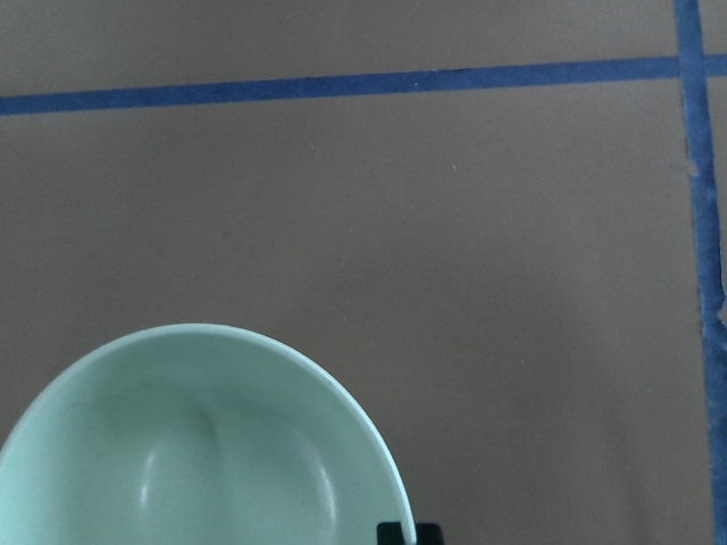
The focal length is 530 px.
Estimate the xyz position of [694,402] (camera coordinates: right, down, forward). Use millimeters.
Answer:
(125, 50, 198)

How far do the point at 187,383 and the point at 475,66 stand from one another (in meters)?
0.176

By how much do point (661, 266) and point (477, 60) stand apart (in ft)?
0.377

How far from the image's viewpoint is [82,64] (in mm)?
258

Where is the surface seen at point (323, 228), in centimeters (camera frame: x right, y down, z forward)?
(-1.8, -1.8, 22.9)

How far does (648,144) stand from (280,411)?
18.1cm

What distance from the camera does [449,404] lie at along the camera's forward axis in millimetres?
211

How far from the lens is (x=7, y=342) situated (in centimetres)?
24.2

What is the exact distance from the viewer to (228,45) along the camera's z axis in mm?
248

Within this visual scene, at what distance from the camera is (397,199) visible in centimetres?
22.6

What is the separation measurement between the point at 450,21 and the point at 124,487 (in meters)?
0.234

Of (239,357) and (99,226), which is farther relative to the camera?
(99,226)

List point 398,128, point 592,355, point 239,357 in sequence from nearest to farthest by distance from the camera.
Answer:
1. point 239,357
2. point 592,355
3. point 398,128

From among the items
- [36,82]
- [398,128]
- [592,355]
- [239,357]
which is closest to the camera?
[239,357]

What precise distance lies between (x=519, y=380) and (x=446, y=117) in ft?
0.377

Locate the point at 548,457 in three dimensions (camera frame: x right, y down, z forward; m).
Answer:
(0.071, 0.072, 0.203)

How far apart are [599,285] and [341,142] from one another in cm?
12.4

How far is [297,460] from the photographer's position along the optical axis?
7.96 inches

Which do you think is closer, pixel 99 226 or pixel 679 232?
pixel 679 232

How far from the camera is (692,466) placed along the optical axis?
19.5cm

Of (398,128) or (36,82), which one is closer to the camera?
(398,128)

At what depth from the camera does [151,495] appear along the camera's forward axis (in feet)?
0.658

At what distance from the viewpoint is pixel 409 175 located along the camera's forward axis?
22.6 cm
